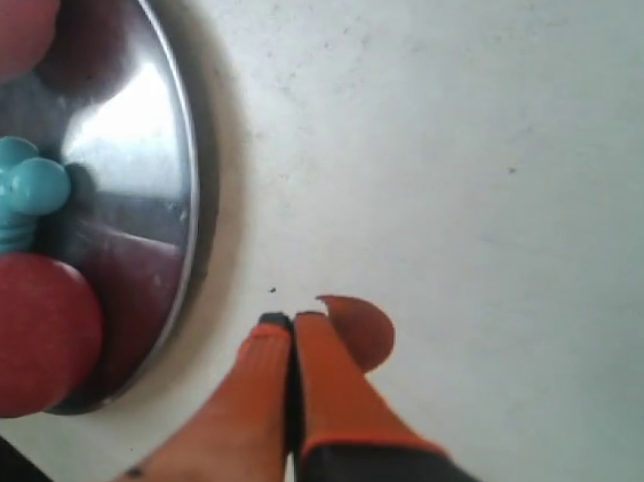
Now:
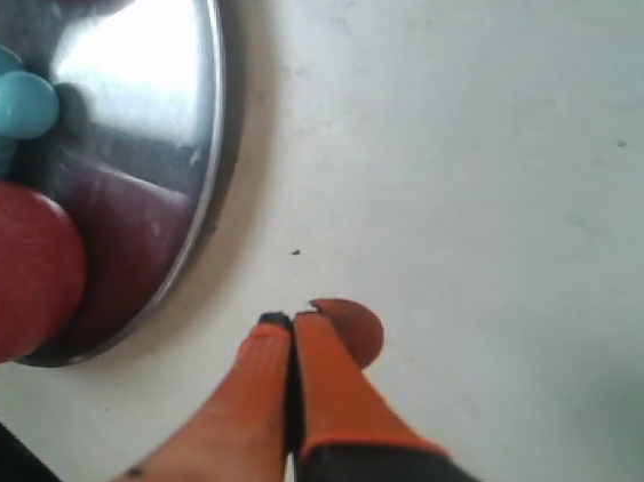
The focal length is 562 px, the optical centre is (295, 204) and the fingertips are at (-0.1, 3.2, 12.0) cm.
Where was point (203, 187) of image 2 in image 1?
[188, 238]
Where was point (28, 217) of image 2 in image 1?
[47, 281]
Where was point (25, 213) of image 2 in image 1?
[45, 278]
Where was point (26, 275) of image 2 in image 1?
[48, 332]
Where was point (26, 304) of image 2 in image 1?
[51, 357]
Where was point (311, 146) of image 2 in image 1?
[275, 197]
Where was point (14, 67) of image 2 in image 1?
[30, 155]
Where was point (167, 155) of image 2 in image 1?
[161, 215]
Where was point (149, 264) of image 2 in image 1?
[154, 312]
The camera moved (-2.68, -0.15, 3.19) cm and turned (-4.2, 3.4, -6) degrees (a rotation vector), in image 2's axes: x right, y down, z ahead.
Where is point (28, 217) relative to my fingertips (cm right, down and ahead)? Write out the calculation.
Same point in image 1: (47, 281)
Lens distortion: small
With the camera's turn undone = (47, 281) rotated by (4.2, -3.4, 6) degrees = (3, 212)
Shift in x = 3 - 28 = -25 px
Pixels from centre = 3 - 295 = -292 px
Depth = (focal length * move right - pixels from centre * move ahead) / shift = (562 * (-2.68) - (-292) * 3.19) / (-25) = (-1506.16 - (-931.48)) / (-25) = -574.68 / (-25) = 23.0 cm
Right of the camera = (x - centre x) * depth / focal length = (28 - 295) * 23.0 / 562 = -10.9 cm
Down from the camera = (y - centre y) * depth / focal length = (217 - 204) * 23.0 / 562 = 0.5 cm
From the fingertips = (right, down, depth) - fingertips = (-10.9, 0.5, 23.0) - (-0.1, 3.2, 12.0) = (-10.8, -2.7, 11.0) cm
Between the fingers? no
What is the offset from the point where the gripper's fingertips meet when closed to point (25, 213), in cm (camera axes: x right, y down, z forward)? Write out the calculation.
Same point in image 1: (45, 278)
Lens distortion: small
With the camera's turn undone = (45, 278) rotated by (4.2, -3.4, 6) degrees = (1, 209)
Shift in x = 1 - 25 = -24 px
Pixels from centre = 1 - 295 = -294 px
Depth = (focal length * move right - pixels from centre * move ahead) / shift = (562 * (-2.68) - (-294) * 3.19) / (-24) = (-1506.16 - (-937.86)) / (-24) = -568.3 / (-24) = 23.7 cm
Right of the camera = (x - centre x) * depth / focal length = (25 - 295) * 23.7 / 562 = -11.4 cm
Down from the camera = (y - centre y) * depth / focal length = (213 - 204) * 23.7 / 562 = 0.4 cm
From the fingertips = (right, down, depth) - fingertips = (-11.4, 0.4, 23.7) - (-0.1, 3.2, 12.0) = (-11.3, -2.8, 11.7) cm
Between the fingers? no
